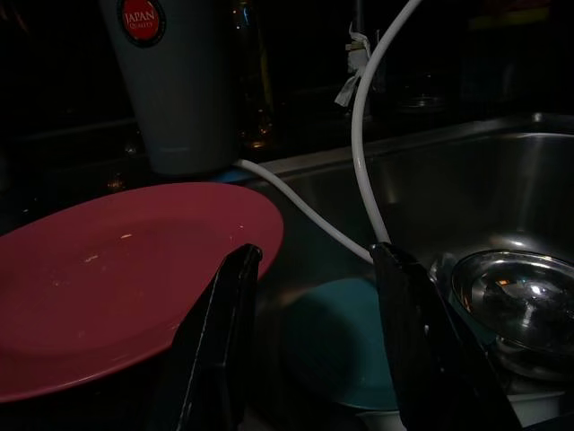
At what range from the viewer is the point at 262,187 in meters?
0.462

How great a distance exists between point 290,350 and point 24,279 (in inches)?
11.16

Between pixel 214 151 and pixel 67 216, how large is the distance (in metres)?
0.168

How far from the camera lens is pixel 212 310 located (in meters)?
0.077

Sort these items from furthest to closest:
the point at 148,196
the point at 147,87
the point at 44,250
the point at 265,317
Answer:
the point at 265,317 → the point at 147,87 → the point at 148,196 → the point at 44,250

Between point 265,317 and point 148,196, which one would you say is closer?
point 148,196

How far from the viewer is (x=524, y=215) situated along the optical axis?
541mm

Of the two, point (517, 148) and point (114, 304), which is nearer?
point (114, 304)

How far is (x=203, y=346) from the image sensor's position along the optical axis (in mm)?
69

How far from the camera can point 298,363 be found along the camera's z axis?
1.374 feet

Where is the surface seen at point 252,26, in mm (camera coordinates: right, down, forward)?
(-47, -222, 434)

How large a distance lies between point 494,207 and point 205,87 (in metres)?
0.439

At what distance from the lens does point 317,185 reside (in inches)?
18.88

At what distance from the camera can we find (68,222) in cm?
29.9

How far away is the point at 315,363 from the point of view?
0.421 metres

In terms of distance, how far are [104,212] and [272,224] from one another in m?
0.169

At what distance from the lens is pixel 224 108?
1.358ft

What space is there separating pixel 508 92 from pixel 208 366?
631 mm

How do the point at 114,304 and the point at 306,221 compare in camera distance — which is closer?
the point at 114,304

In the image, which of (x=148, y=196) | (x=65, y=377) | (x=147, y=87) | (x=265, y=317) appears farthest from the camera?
(x=265, y=317)

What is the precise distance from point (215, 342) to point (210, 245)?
0.654ft

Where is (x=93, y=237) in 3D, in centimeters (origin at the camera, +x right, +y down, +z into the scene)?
(-15.9, 1.8, 29.5)

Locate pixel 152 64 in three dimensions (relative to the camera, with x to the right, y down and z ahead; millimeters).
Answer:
(-137, -148, 363)
